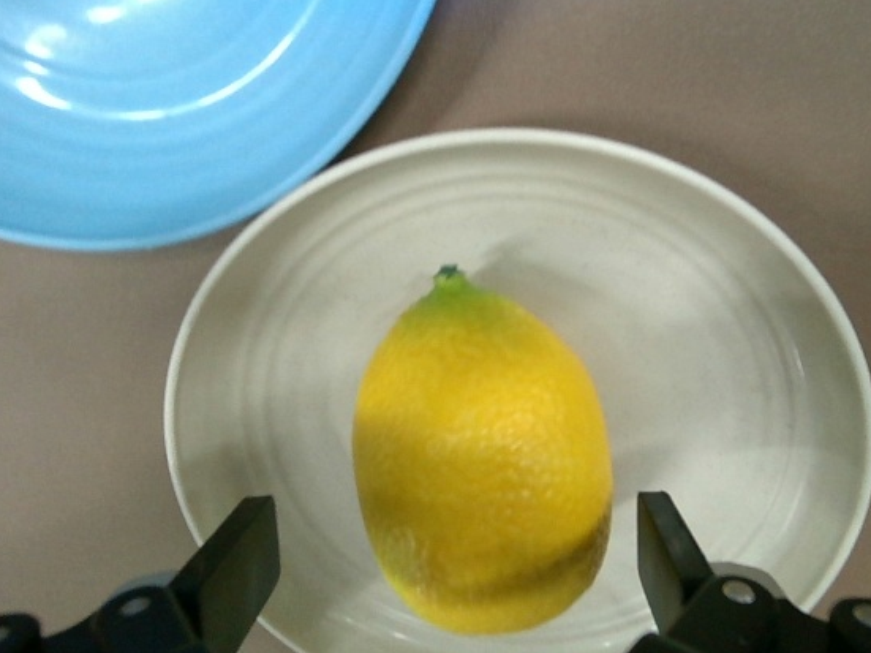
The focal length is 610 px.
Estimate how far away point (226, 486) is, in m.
0.190
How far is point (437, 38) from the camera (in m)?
0.158
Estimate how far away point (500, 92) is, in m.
0.162
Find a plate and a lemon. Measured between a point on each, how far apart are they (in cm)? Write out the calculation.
Plate: pixel (750, 356), depth ≈ 17.0 cm
Lemon: pixel (482, 460), depth ≈ 13.6 cm
Difference across the image ≈ 7.6 cm
Depth difference = 17.0 - 13.6 = 3.4 cm
Total distance = √(difference across the image² + depth difference²) = √(7.6² + 3.4²) = 8.3 cm
